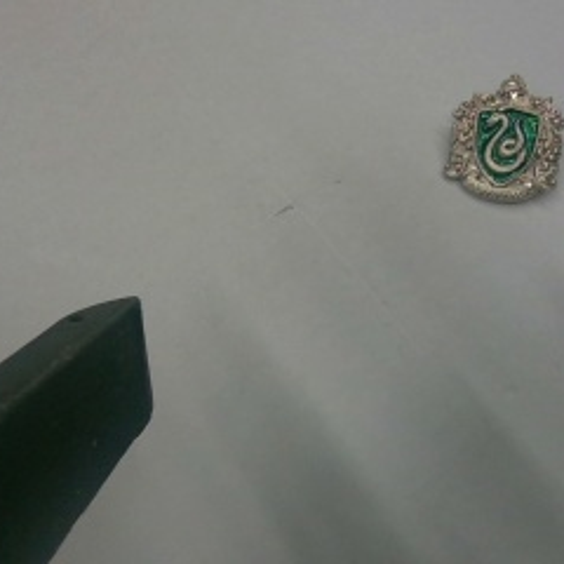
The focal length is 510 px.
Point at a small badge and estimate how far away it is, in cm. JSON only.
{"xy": [511, 123], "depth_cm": 15.4}
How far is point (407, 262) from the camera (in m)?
0.148
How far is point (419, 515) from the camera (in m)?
0.120
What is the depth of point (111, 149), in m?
0.167
